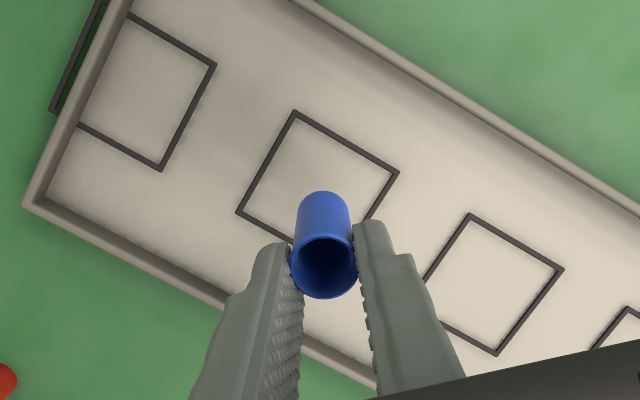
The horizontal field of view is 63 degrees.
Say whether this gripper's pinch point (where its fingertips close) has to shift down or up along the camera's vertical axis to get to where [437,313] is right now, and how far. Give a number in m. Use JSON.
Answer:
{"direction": "down", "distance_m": 0.038}

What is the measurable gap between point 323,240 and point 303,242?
0.053m

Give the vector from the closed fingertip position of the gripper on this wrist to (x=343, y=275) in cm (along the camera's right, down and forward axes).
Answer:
(0.5, 0.4, -0.7)

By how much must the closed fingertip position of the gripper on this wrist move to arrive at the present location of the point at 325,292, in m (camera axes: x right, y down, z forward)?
(-0.001, 0.008, -0.012)

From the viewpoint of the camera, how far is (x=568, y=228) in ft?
0.854

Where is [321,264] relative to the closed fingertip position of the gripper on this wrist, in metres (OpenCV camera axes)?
(-0.002, 0.002, 0.009)

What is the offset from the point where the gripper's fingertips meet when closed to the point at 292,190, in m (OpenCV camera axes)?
(-0.016, -0.027, 0.072)

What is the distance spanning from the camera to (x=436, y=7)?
240 mm

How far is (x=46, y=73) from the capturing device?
0.819 ft

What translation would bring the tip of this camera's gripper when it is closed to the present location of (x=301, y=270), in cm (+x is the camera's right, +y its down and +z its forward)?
(-0.9, 0.2, -0.7)

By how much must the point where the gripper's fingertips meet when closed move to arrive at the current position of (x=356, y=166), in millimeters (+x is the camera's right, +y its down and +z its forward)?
(15, -39, 68)

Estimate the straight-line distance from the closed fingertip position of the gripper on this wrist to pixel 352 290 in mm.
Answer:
91

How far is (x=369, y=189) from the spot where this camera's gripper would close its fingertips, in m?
0.079

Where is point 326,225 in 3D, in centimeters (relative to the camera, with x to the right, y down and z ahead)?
(0.2, 0.9, 17.4)

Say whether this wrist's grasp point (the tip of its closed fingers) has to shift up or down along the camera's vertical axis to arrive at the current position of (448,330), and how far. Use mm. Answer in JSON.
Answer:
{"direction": "down", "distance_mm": 47}

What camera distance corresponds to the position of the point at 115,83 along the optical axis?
0.796 ft

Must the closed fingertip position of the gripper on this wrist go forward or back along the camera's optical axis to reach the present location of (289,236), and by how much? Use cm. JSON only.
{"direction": "forward", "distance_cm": 7.8}

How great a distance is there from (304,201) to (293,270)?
4.9 cm

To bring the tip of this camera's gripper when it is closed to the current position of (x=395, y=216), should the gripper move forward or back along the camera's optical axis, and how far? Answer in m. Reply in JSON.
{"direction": "forward", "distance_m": 0.075}

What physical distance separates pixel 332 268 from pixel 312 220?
2.0 cm
